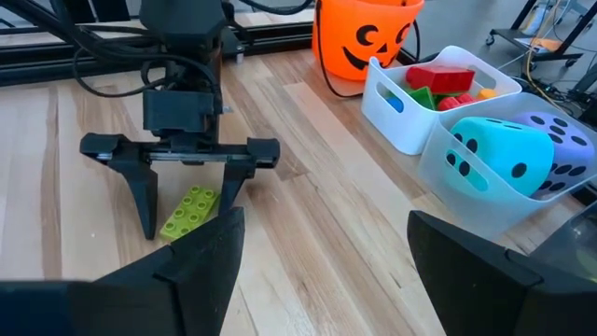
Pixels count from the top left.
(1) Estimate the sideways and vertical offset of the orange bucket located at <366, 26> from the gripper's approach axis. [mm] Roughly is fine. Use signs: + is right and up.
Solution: [87, 95]
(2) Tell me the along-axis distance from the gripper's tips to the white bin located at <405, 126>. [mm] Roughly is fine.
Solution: 293
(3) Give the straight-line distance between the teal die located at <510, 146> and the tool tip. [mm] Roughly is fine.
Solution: 290
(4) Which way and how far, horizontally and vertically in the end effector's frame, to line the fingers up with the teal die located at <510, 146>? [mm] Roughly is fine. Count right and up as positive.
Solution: [206, -31]
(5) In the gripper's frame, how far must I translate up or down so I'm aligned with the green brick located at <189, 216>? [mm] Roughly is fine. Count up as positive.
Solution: -94
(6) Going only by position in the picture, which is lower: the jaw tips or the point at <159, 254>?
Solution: the point at <159, 254>
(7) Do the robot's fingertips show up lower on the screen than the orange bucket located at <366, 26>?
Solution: yes
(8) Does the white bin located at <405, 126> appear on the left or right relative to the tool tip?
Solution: right
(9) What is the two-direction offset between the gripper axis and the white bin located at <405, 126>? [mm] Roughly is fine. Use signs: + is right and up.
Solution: [127, -31]
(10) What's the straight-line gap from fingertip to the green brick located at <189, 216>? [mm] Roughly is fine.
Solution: 227
